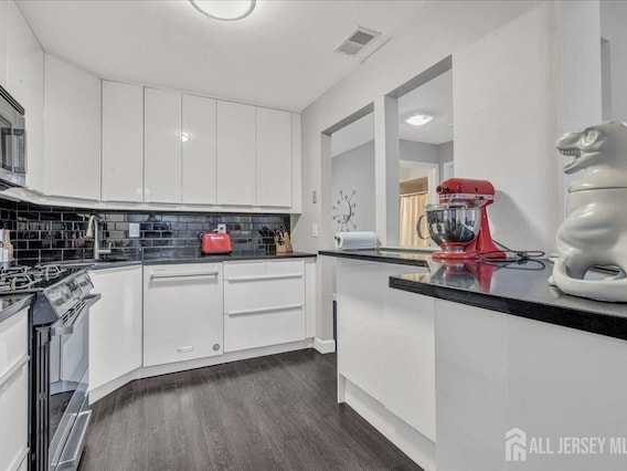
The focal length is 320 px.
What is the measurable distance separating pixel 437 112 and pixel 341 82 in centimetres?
143

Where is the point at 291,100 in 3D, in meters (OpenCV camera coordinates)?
(-0.21, -1.26, 3.01)

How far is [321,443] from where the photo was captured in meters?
1.66

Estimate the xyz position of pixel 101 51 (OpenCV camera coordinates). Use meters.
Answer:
(-1.44, -1.24, 2.11)

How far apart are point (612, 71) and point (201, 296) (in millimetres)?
2711

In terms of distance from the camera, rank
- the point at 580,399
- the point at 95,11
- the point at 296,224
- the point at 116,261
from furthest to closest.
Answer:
the point at 296,224
the point at 116,261
the point at 95,11
the point at 580,399

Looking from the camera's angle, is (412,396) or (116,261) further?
(116,261)

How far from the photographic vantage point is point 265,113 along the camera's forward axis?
10.3 feet

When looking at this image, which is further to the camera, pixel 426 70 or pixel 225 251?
pixel 225 251

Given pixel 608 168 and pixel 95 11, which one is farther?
pixel 95 11

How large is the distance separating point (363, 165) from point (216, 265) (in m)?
3.46

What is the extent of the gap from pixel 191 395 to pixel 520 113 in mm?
2434

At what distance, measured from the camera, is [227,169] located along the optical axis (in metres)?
2.95

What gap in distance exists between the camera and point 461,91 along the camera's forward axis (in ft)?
5.50

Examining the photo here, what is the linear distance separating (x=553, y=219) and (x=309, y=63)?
1891 millimetres

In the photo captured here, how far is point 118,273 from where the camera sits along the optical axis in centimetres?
216

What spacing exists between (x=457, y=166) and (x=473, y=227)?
0.54 meters

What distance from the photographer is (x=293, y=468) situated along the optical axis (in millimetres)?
1481

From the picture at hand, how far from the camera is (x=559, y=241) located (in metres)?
0.72

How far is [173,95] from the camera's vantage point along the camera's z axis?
2726 millimetres

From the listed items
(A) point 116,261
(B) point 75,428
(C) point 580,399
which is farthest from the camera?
(A) point 116,261

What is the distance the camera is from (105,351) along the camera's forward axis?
2.06 meters

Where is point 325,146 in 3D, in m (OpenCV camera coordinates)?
(0.10, -0.83, 3.01)
